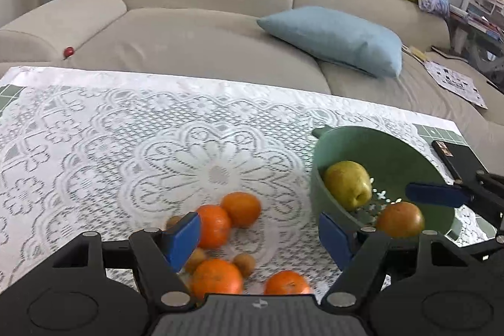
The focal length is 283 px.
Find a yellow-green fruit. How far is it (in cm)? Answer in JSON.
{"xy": [346, 183], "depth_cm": 32.4}
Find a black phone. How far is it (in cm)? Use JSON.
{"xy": [451, 159], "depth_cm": 50.5}
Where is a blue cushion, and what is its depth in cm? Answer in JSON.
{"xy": [334, 38], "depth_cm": 74.8}
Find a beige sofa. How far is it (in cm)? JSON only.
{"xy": [201, 30], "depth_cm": 78.4}
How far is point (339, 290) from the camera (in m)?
0.062
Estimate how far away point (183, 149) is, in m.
0.399
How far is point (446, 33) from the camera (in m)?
1.280
